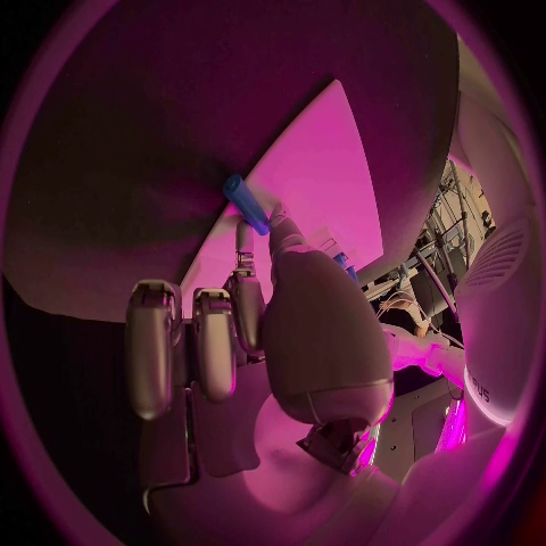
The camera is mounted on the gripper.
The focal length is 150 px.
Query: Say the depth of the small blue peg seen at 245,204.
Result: About 10.8 cm
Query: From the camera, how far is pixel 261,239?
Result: About 16.1 cm
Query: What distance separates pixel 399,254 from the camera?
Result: About 40.9 cm
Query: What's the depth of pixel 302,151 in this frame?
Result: About 9.5 cm
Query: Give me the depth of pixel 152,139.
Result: About 6.4 cm
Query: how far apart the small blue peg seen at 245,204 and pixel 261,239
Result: About 5.5 cm
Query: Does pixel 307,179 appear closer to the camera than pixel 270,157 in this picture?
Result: Nope
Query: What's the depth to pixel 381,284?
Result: About 144.3 cm
